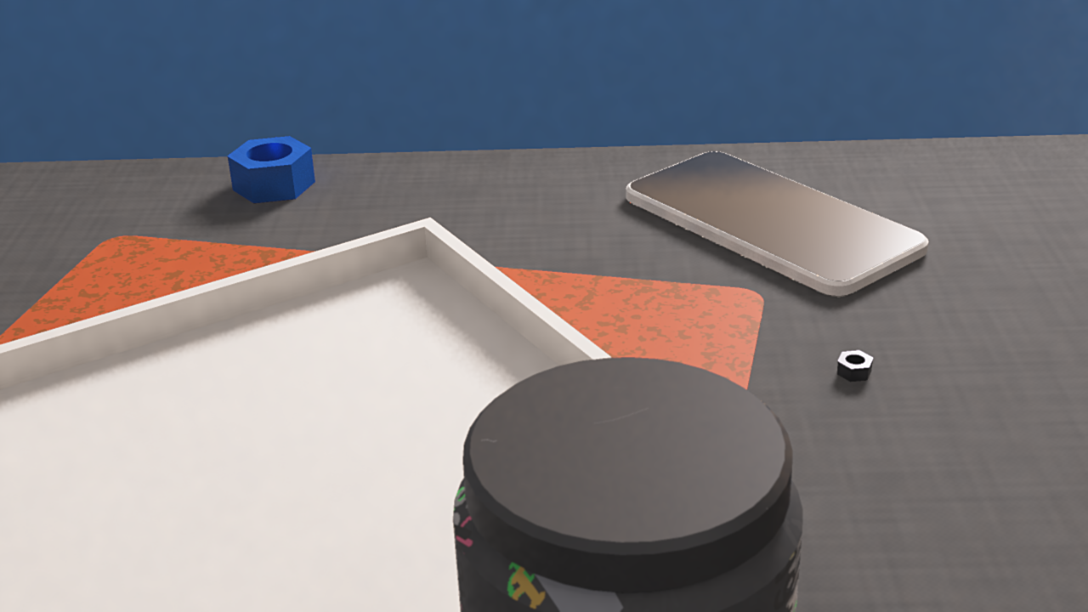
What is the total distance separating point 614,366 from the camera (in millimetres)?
375

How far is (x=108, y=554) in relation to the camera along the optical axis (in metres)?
0.490

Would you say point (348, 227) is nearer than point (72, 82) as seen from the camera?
Yes

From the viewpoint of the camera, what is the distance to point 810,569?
1.562 ft

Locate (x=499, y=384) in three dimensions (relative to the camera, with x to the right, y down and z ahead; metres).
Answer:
(-0.018, 0.032, 0.576)

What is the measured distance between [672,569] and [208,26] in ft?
2.733

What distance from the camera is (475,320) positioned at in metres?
0.621

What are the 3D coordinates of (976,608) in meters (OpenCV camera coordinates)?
(0.142, 0.099, 0.457)

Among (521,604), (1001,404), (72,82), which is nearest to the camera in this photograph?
(521,604)

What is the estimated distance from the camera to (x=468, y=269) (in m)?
0.637

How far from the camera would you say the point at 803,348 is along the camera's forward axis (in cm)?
59.8

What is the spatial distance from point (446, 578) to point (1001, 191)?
15.70 inches

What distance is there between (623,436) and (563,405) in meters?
0.020

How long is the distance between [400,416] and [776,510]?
25.5 cm

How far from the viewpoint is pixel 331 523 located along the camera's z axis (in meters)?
0.501

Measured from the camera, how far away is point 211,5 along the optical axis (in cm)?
104.2
